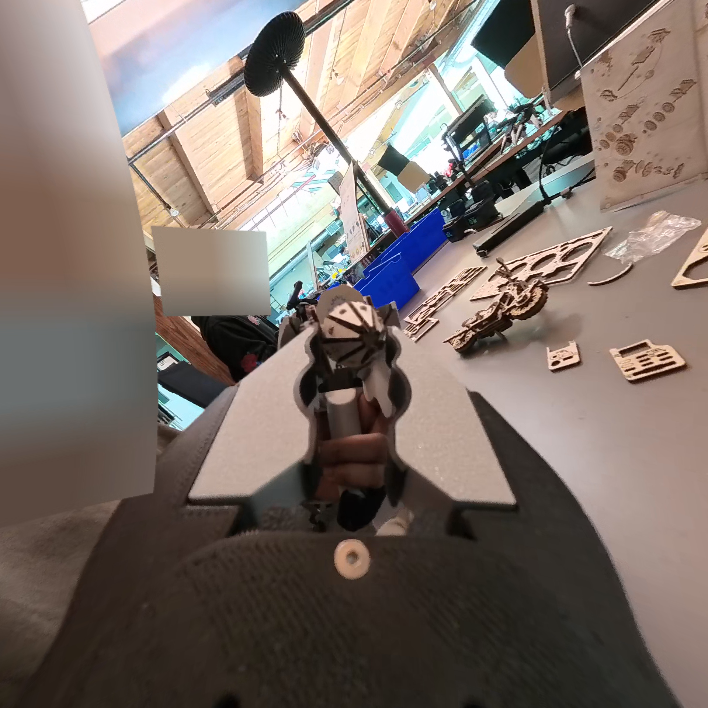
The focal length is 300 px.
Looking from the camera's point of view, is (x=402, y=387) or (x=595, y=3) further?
(x=595, y=3)

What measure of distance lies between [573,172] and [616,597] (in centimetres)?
80.9

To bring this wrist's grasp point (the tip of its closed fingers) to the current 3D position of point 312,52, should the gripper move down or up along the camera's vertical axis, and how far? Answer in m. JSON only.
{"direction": "up", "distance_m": 4.298}

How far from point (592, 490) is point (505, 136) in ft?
8.11

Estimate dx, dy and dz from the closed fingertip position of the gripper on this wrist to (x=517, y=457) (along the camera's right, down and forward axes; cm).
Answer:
(3.9, 3.9, -8.1)

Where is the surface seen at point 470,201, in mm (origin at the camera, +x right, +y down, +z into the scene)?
(950, -1248, 2426)

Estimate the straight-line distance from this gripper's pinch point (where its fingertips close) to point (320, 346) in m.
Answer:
0.03

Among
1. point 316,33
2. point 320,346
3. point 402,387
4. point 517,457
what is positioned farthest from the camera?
point 316,33

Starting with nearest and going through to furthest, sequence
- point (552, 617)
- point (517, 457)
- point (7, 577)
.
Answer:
point (552, 617) → point (517, 457) → point (7, 577)

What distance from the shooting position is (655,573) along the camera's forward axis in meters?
0.12

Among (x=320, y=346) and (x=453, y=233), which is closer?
(x=320, y=346)

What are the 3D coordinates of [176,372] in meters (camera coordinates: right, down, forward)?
(-0.811, 0.085, 1.357)

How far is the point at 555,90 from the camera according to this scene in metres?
0.41

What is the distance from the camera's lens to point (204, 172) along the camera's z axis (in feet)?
15.03

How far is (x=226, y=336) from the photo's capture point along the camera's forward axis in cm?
126.7

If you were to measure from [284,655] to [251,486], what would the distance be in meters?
0.03

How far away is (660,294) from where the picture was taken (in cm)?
23.1

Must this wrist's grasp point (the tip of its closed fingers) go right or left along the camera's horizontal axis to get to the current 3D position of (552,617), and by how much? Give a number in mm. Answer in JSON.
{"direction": "right", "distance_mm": 29}

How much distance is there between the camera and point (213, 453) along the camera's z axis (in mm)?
72

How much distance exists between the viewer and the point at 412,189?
2819 millimetres

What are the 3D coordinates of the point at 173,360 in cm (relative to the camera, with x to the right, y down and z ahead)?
(-107.3, 3.8, 176.5)

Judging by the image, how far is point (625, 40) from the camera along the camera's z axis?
12.16 inches

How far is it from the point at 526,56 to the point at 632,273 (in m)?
1.97

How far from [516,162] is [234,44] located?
6.975 ft

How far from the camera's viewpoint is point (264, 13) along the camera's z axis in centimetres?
208.5

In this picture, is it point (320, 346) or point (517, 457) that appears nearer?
point (517, 457)

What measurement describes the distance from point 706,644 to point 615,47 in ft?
1.65
